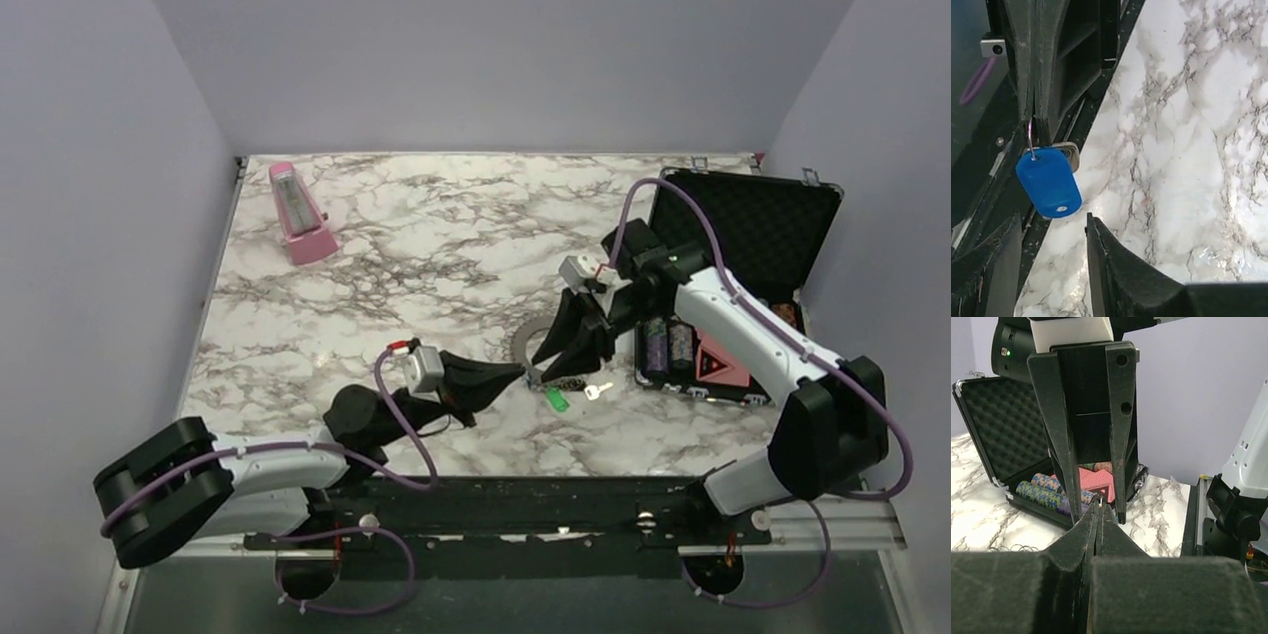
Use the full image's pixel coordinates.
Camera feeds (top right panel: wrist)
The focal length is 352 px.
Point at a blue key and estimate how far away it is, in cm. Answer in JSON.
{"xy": [1048, 187], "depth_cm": 14.6}
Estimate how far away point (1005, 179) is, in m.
0.424
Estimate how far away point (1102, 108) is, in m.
0.450
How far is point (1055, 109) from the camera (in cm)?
14.3
